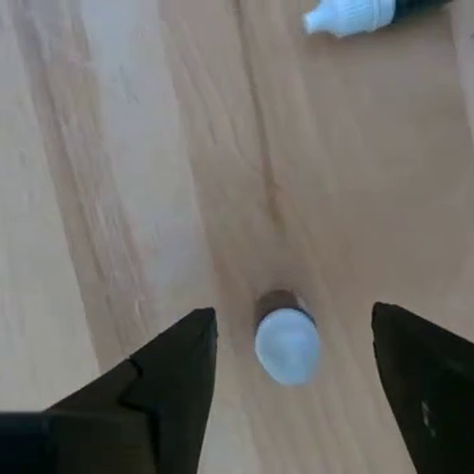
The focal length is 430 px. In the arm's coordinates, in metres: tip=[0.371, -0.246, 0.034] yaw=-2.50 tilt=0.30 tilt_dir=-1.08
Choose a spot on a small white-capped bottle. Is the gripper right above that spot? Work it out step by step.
Small white-capped bottle: at (352, 24)
Where the gripper would land: (286, 307)
Offset right in the image ≈ 0.022 m
Offset up in the image ≈ 0.082 m
Image right, in the arm's axes = (cos(yaw), sin(yaw)) = (cos(-2.50), sin(-2.50)) = (-0.801, -0.598)
Image up, in the arm's axes = (-sin(yaw), cos(yaw)) = (0.598, -0.801)
Move = offset right * image right + offset up * image up = 0.022 * (-0.801, -0.598) + 0.082 * (0.598, -0.801) = (0.031, -0.079) m
New position = tip + move = (0.371, -0.246) + (0.031, -0.079) = (0.402, -0.325) m
Length of the move = sqrt(0.031^2 + (-0.079)^2) = 0.085 m
Lined up (within 0.02 m)? 0.085 >= 0.02, so no
